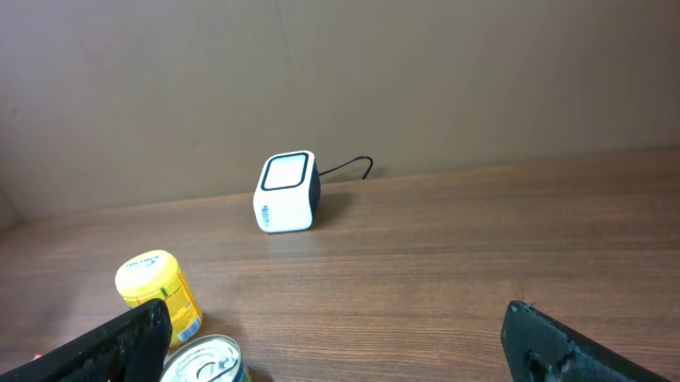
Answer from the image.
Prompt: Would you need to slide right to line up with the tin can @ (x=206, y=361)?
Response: No

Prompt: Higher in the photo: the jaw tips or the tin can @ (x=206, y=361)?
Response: The jaw tips

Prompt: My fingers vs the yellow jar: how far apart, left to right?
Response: 18.2 centimeters to the left

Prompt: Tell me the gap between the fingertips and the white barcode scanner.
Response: 43.9 centimeters

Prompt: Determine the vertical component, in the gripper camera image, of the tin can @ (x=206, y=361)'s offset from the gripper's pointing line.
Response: 18.5 centimeters down

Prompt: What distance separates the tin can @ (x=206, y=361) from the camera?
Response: 29.4 centimeters

